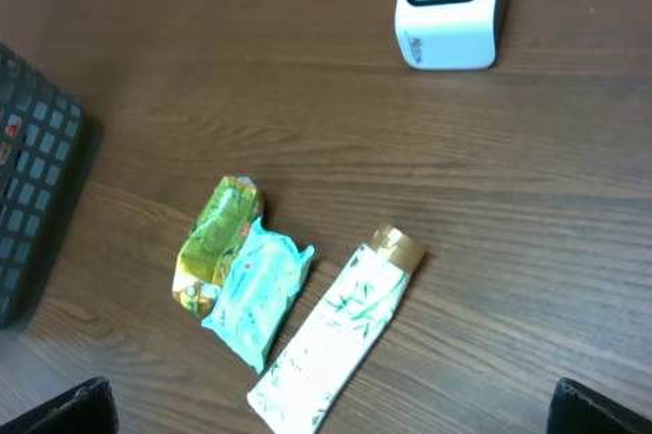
Q1. Seen from the wrist camera, if a straight sideways move brings the gripper against the gold cap @ (x=393, y=245), which side of the gold cap @ (x=393, y=245), right or left, stays untouched?
A1. Right.

Q2. Listing them right to left as the camera sees them, which should I name first, the gold cap @ (x=393, y=245) or the teal packet @ (x=270, y=267)?
A2. The gold cap.

